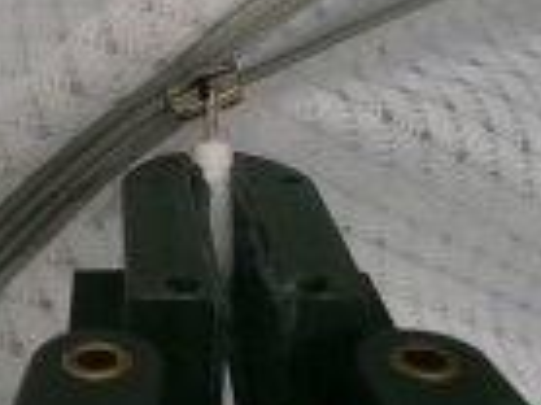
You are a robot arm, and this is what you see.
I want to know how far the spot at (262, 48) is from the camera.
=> ~13.9 centimetres
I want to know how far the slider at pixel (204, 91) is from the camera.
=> ~12.4 centimetres
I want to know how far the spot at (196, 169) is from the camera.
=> ~10.9 centimetres
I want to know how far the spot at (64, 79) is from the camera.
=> ~10.8 centimetres
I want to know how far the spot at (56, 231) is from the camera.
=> ~12.6 centimetres
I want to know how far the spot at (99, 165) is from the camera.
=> ~12.3 centimetres
